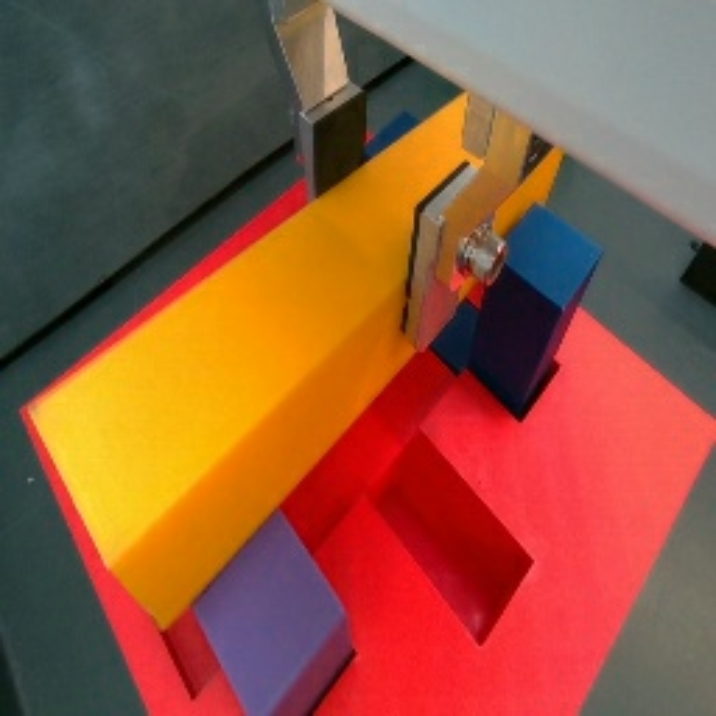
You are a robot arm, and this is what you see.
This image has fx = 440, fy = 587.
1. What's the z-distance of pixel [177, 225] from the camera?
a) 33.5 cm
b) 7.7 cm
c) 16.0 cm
a
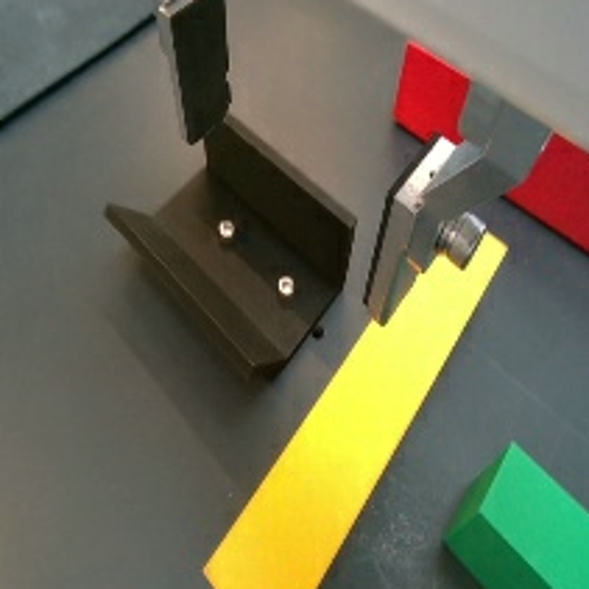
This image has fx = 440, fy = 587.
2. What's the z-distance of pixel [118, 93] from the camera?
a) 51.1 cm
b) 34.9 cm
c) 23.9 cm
b
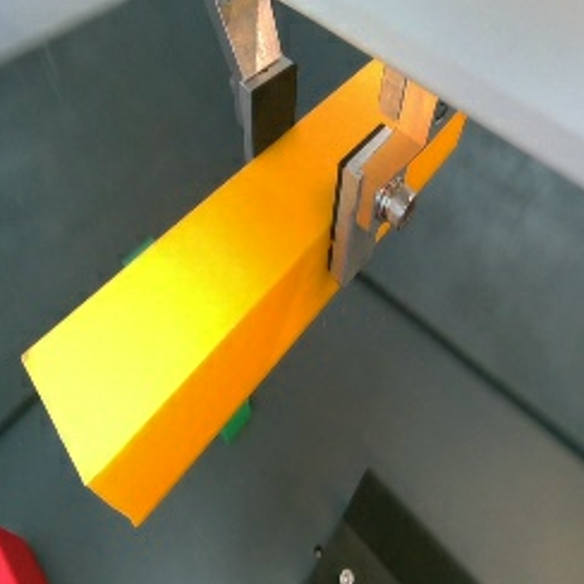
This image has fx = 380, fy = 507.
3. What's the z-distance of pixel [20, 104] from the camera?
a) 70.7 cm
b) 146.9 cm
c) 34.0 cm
c
